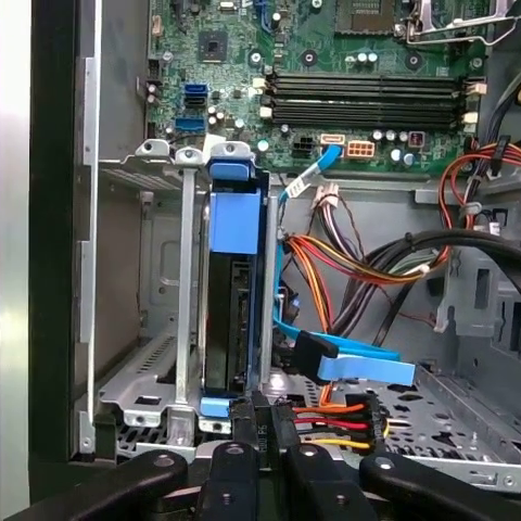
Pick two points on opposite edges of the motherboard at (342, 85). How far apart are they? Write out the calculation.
Physical span ≈ 23.4 cm
Edge pixels: (147, 81), (482, 89)
Apparent span = sqrt((482 - 147)^2 + (89 - 81)^2) = 335 px
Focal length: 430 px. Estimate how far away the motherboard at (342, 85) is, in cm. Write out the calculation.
Depth = focal length * physical span / apparent span = 430 * 23.4 / 335 = 30.0 cm
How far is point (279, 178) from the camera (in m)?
0.327
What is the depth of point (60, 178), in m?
0.176
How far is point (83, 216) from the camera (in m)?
0.181
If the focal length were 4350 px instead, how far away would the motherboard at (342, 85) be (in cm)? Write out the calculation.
Depth = focal length * physical span / apparent span = 4350 * 23.4 / 335 = 303.9 cm
